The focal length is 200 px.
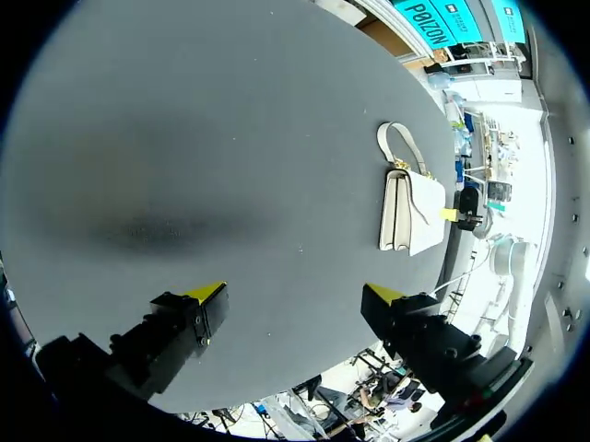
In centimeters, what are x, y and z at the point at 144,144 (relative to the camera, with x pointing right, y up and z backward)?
(-12.9, 6.5, -12.1)

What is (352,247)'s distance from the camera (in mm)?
270

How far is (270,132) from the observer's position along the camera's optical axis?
7.10 inches

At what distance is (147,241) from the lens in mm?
137

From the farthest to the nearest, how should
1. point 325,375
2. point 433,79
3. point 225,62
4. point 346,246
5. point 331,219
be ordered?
1. point 433,79
2. point 325,375
3. point 346,246
4. point 331,219
5. point 225,62

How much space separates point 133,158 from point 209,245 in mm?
109

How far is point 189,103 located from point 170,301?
161mm

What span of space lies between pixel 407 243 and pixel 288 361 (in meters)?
0.28

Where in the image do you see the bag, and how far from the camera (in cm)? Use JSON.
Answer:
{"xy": [410, 210], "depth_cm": 27.6}

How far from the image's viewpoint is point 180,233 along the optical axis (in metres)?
0.15

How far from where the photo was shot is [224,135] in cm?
15.9

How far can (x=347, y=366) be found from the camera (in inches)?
78.66

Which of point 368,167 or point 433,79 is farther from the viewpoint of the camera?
point 433,79

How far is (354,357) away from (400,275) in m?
2.45

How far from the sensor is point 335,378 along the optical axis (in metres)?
1.94

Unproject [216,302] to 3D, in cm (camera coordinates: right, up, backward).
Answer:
(-4.1, -4.3, -8.9)

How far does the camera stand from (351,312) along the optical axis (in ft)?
1.00
